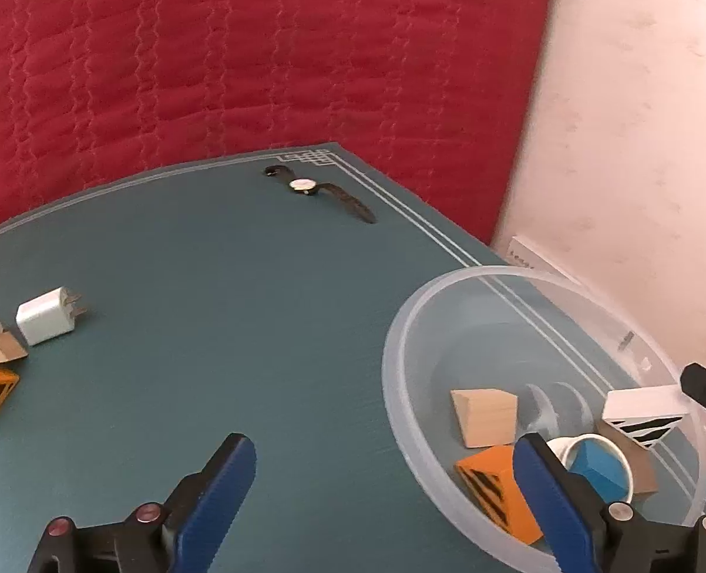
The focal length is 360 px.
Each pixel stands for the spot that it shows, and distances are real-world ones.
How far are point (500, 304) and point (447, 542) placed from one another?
176 mm

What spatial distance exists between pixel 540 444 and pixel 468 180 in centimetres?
76.6

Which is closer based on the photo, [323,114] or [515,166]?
[323,114]

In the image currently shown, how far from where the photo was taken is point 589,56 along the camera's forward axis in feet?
1.80

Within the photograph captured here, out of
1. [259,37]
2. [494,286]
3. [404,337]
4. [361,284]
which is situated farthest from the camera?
[259,37]

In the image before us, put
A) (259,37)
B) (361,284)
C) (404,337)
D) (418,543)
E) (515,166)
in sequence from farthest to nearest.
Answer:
(515,166) > (259,37) > (361,284) > (404,337) > (418,543)

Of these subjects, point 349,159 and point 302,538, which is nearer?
point 302,538

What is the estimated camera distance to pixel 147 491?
13.3cm

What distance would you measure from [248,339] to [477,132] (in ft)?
2.24

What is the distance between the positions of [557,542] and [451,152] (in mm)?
739

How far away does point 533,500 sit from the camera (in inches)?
3.05

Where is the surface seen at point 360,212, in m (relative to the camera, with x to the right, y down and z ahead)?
(0.007, -0.075, 0.358)

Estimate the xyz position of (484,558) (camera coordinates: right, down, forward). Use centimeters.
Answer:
(5.7, 12.0, 12.0)

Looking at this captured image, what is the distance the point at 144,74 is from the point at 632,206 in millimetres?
880

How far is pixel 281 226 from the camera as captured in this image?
13.28 inches

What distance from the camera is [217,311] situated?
0.24 meters

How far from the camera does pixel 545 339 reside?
0.24m

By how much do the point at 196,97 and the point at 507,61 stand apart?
0.61m

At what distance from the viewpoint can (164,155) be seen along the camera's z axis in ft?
1.50

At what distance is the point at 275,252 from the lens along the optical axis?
302mm

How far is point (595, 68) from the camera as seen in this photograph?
1.798 ft

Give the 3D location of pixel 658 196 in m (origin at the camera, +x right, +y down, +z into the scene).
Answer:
(0.585, -0.204, 0.507)

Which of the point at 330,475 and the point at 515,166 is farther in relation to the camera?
the point at 515,166
